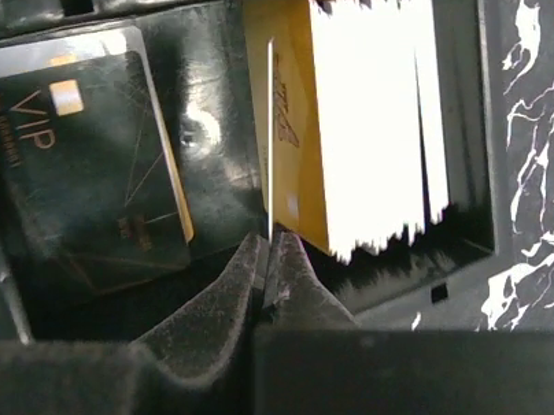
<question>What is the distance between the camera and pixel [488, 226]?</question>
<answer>20.9 centimetres</answer>
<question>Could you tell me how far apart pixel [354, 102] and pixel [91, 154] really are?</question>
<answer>9.6 centimetres</answer>
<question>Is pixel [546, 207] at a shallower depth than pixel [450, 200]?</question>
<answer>no</answer>
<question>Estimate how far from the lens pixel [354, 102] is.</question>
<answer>19.1 centimetres</answer>
